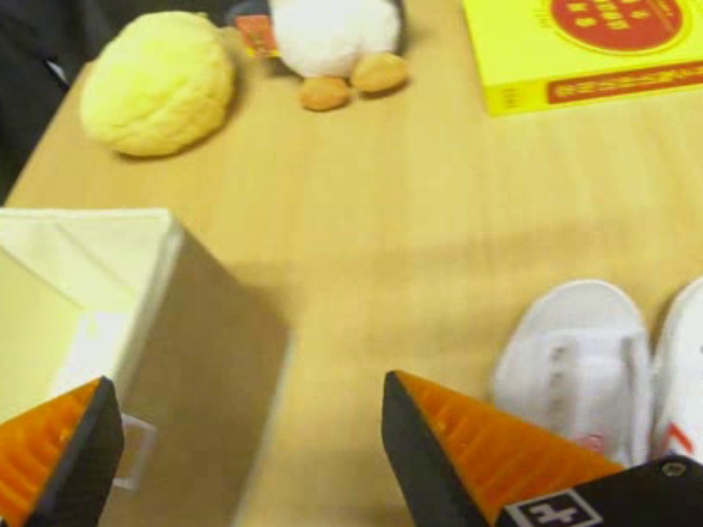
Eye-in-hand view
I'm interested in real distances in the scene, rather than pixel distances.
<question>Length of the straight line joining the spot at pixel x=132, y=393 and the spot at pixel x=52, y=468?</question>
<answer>Approximately 0.128 meters.</answer>
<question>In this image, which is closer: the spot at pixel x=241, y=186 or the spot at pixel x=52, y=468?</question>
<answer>The spot at pixel x=52, y=468.</answer>
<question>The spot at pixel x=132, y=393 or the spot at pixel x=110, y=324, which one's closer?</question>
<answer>The spot at pixel x=132, y=393.</answer>
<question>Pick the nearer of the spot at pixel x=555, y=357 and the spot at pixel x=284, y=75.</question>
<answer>The spot at pixel x=555, y=357.</answer>
